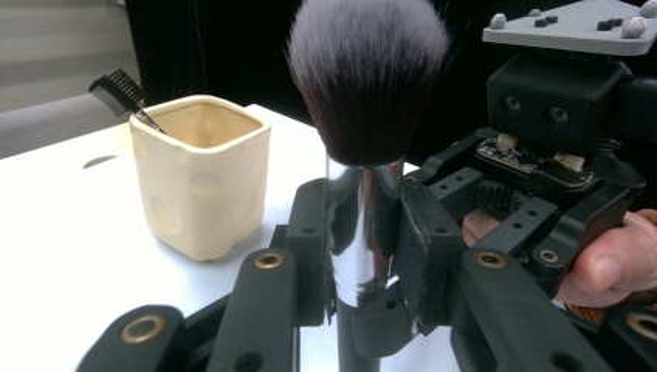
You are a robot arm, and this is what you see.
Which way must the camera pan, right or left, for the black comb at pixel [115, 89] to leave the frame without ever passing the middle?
Right.

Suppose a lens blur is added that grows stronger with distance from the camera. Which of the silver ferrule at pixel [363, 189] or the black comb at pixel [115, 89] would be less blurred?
The silver ferrule.

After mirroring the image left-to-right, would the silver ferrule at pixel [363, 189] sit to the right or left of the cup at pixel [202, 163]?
Left.

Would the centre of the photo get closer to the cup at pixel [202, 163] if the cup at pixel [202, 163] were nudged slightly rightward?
Yes.

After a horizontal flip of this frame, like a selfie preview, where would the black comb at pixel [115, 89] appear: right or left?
Right.

